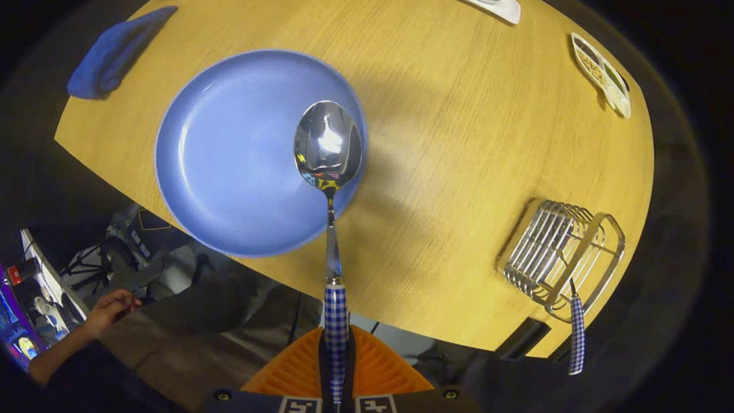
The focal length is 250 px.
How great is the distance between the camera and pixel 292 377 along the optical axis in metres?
0.075

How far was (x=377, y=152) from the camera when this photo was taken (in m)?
0.221

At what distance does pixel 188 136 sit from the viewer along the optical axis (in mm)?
197

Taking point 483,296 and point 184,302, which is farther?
point 184,302

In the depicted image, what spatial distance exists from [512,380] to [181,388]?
1.243 m

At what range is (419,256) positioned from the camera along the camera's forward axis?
0.236m

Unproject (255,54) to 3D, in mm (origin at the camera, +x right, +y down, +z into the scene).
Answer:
(-93, -163, 172)

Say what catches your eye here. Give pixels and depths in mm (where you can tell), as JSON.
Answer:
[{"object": "blue plate", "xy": [240, 151], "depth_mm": 209}, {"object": "spoon", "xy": [328, 146], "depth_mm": 139}, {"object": "wooden desk", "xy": [455, 144], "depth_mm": 223}, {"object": "wire cutlery holder", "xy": [560, 253]}, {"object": "checked handle", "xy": [577, 332]}, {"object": "folded blue cloth", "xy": [116, 54]}]

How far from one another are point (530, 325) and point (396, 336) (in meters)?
0.992

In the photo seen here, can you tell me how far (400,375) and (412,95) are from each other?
9.45 inches

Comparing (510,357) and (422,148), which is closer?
(422,148)

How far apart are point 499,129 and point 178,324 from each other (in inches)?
19.41

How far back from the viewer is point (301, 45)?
0.202 metres

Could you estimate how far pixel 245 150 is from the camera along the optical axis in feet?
0.686

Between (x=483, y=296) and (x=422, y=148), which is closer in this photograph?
(x=422, y=148)

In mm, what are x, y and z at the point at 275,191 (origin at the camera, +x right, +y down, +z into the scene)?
(-81, -17, 215)

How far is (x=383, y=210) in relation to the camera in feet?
0.750

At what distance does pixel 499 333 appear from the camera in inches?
10.16
